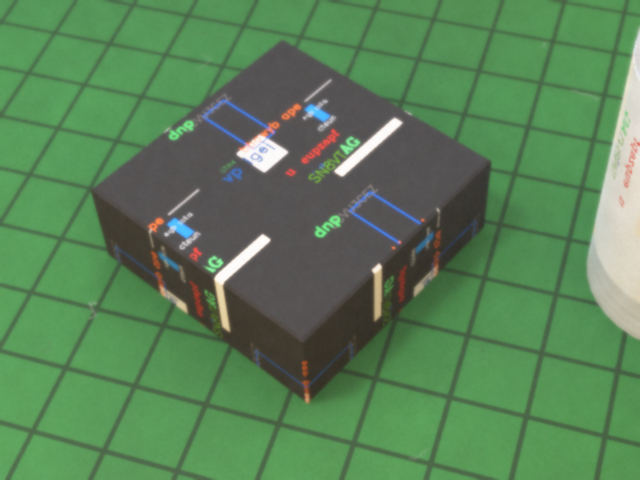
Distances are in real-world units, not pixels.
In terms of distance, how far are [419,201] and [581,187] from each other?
65 mm

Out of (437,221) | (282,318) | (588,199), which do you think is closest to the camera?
(282,318)

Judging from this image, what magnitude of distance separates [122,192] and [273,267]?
1.91 inches

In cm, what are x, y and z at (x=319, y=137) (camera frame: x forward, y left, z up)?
(33.5, 0.0, 2.8)

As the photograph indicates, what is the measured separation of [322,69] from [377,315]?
3.00 inches

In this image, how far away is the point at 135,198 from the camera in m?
0.323

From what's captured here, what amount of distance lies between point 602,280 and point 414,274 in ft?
0.164

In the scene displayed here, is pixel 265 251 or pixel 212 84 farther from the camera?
pixel 212 84

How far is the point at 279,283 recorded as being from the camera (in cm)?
30.4

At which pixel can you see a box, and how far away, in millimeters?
(294, 214), 318 millimeters

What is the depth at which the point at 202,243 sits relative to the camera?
31.3cm

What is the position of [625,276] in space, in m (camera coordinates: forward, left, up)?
(0.313, -0.078, -0.009)

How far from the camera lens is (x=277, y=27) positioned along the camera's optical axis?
0.407 m

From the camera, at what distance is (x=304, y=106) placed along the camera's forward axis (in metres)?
0.342

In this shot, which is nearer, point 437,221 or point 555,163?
point 437,221

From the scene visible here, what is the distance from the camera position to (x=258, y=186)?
32.4cm

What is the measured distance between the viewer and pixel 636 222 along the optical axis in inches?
11.72

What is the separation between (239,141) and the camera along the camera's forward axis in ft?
1.098
